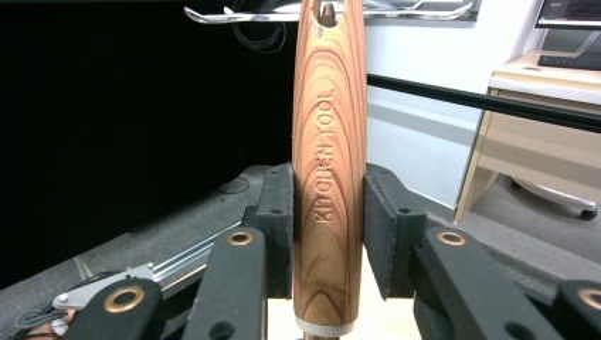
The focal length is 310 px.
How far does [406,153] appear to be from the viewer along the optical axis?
155.6 cm

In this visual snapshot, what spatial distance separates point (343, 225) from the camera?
0.10 meters

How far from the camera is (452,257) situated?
6.2 cm

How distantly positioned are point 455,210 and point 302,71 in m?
1.58

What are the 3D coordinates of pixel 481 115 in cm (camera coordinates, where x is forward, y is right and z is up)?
(124.8, 73.9, 22.2)

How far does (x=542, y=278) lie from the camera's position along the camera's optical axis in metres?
1.20

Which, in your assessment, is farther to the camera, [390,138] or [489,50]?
[390,138]

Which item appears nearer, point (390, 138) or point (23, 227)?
point (23, 227)

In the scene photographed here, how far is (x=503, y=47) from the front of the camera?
1.15 metres

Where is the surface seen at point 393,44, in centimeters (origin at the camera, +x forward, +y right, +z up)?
(140.0, 42.7, 57.2)

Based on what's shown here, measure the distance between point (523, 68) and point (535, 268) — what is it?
2.623ft

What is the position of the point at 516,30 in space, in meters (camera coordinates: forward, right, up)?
(1.185, 0.841, 0.542)

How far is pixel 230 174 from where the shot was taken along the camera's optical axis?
1.72 meters

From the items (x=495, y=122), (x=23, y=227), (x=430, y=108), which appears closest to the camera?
(x=23, y=227)

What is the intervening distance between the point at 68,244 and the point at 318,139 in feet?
4.88

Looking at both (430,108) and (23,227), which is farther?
(430,108)

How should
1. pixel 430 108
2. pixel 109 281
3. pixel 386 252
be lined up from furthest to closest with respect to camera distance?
pixel 430 108, pixel 109 281, pixel 386 252

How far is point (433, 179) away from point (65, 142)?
1.54 metres

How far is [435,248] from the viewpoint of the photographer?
65 millimetres

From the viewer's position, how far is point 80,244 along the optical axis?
4.104 feet

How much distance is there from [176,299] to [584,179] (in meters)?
1.48

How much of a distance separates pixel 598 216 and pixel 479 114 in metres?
0.89

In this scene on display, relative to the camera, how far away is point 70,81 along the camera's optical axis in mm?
1019
